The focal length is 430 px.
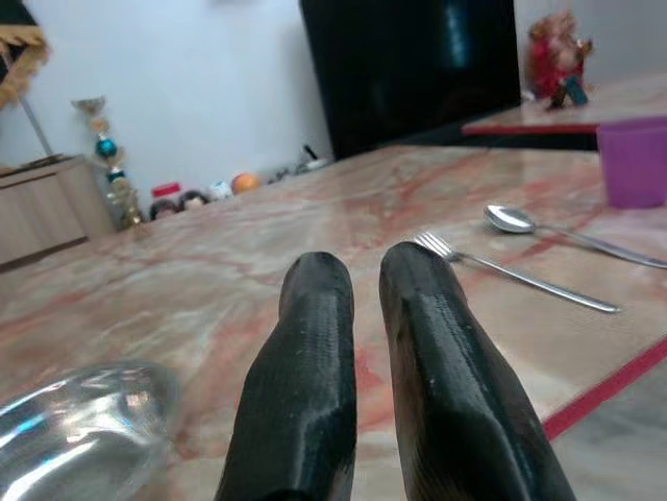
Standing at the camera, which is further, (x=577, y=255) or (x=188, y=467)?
(x=577, y=255)

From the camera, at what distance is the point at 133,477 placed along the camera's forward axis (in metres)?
0.20

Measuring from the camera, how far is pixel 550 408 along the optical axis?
0.23 m

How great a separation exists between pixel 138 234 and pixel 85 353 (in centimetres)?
46.8

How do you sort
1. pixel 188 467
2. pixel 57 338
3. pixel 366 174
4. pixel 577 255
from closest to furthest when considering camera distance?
pixel 188 467 → pixel 577 255 → pixel 57 338 → pixel 366 174

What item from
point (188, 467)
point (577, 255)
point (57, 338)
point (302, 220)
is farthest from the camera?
point (302, 220)

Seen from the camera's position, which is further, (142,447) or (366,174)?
(366,174)

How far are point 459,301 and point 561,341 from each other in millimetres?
242

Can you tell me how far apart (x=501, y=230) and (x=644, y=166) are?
14.3cm

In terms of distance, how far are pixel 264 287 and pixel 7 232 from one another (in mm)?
772

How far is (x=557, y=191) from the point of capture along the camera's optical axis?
1.752ft

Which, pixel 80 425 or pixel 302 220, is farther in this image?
pixel 302 220

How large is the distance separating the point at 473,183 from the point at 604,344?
425 millimetres

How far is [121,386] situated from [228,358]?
0.09 m

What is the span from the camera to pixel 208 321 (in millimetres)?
421

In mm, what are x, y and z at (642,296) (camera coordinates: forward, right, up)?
(298, 218, -33)

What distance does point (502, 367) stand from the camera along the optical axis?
65 mm

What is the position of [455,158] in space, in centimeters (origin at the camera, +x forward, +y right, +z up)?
(84.1, 23.9, 18.4)

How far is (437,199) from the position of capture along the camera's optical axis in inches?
24.27

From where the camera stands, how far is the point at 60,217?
943 millimetres

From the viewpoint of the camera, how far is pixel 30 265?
94.7cm

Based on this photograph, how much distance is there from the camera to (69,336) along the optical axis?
468mm

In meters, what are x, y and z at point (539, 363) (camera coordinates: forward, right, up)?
(0.263, 0.127, -0.071)
